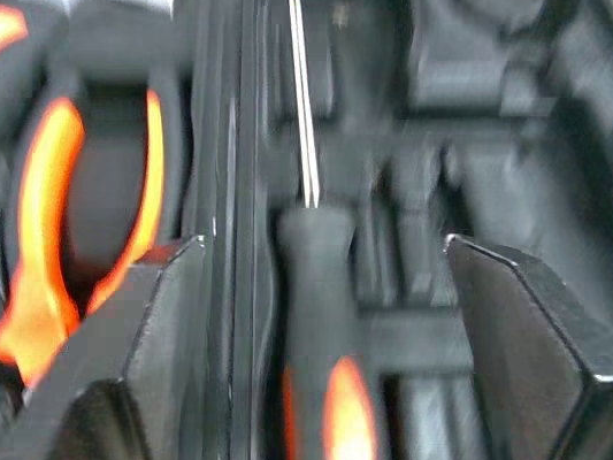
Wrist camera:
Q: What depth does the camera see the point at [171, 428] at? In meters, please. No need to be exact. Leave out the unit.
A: 0.07
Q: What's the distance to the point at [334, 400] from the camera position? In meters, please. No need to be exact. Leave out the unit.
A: 0.11
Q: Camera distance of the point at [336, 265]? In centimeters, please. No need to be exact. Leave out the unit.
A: 13
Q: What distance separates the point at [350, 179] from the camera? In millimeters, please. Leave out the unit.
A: 145
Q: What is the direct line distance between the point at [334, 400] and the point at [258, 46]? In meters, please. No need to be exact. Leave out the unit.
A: 0.12
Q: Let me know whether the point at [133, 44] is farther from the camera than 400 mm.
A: nope
